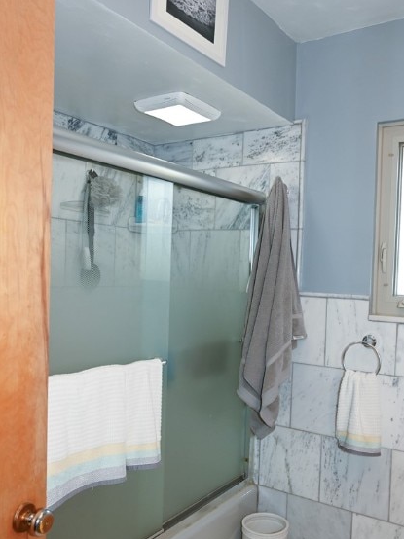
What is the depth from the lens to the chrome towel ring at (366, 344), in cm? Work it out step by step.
Edges: (375, 338), (375, 373)
Actual size across the line of sight ≈ 15.2 cm
Size in pixels = 373 - 338 = 35 px
Focal length ≈ 500 px
Distance from the camera = focal length × actual size / size in pixels = 500 × 15.2 / 35 = 217.1 cm
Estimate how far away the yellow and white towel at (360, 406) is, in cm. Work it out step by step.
Edges: (358, 371), (358, 453)
Actual size across the line of sight ≈ 34.3 cm
Size in pixels = 453 - 371 = 82 px
Distance from the camera = focal length × actual size / size in pixels = 500 × 34.3 / 82 = 209.1 cm
